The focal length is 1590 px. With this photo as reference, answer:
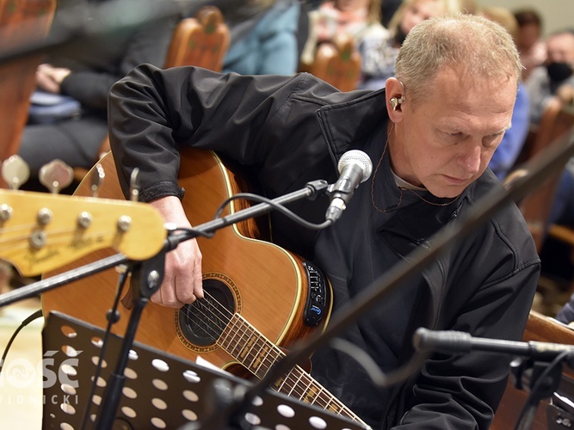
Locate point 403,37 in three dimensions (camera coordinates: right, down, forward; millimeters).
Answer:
(741, -1134, 10139)

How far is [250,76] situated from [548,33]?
1356 cm

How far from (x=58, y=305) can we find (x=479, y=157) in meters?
1.40

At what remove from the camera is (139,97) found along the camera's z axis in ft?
14.4

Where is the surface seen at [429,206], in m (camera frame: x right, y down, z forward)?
(0.37, -0.02, 4.12)

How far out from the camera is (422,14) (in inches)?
385

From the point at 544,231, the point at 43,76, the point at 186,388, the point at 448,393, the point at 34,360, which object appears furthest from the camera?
the point at 544,231

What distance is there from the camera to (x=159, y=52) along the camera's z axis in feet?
24.7

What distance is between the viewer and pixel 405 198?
4.18 metres

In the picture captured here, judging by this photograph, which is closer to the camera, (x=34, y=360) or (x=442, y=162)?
(x=442, y=162)

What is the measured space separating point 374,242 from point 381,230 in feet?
0.19

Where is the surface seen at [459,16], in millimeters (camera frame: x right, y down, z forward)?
(429, -492, 3945)

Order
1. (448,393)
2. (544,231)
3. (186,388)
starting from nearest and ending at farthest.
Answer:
1. (186,388)
2. (448,393)
3. (544,231)

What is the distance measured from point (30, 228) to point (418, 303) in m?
1.61

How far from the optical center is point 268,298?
13.3 feet

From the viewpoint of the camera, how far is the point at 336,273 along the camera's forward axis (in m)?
4.19

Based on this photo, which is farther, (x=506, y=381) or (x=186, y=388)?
(x=506, y=381)

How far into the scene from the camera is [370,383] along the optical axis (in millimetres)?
4177

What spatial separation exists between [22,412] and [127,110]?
5.52ft

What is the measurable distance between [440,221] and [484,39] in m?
0.56

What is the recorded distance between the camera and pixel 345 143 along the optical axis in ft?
14.0

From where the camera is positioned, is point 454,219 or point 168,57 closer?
point 454,219

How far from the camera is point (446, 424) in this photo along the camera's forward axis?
12.0 ft
